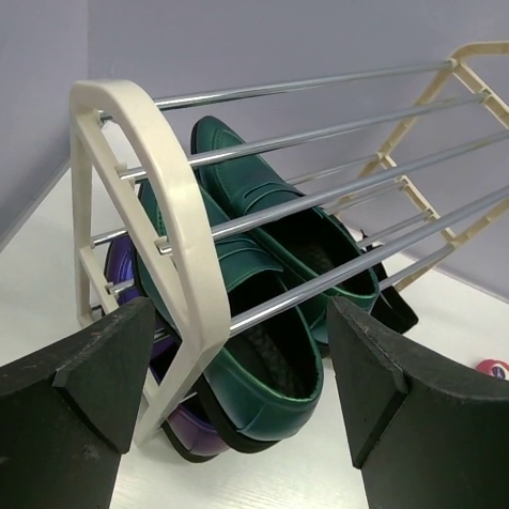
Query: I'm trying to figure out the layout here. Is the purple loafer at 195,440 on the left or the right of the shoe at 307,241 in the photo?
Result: left
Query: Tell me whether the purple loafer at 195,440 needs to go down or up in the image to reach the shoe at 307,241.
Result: up
